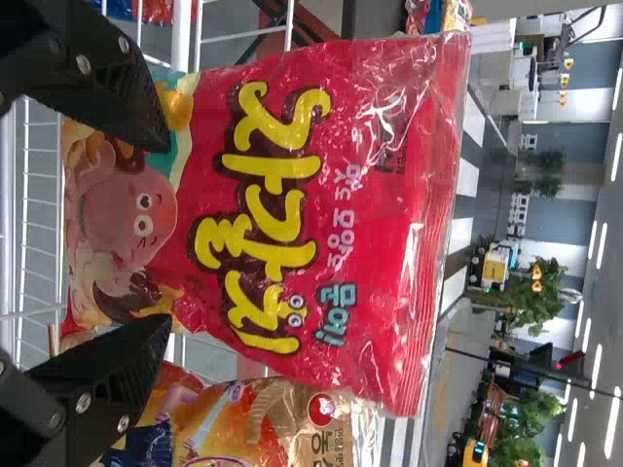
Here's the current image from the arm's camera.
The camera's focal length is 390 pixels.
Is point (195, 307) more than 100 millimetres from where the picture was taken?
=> yes
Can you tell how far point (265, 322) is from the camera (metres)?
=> approximately 0.173 metres
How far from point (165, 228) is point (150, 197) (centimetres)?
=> approximately 1.7 centimetres
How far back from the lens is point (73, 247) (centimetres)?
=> approximately 20.2 centimetres
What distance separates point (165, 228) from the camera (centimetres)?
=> approximately 17.7 centimetres
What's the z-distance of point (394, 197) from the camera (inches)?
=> approximately 6.5 inches
